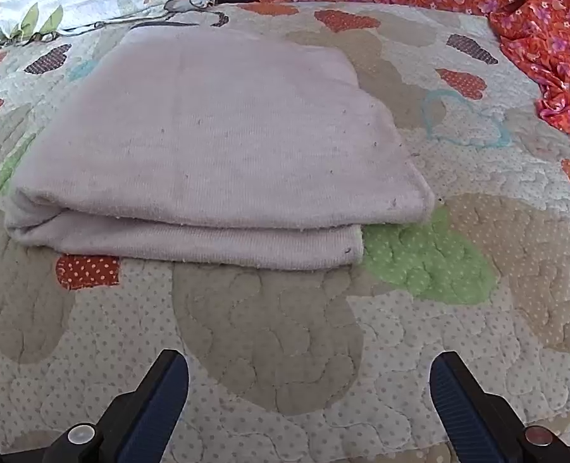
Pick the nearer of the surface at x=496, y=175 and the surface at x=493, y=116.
the surface at x=496, y=175
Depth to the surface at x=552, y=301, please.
7.1 inches
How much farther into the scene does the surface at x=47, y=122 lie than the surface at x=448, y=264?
3.9 inches
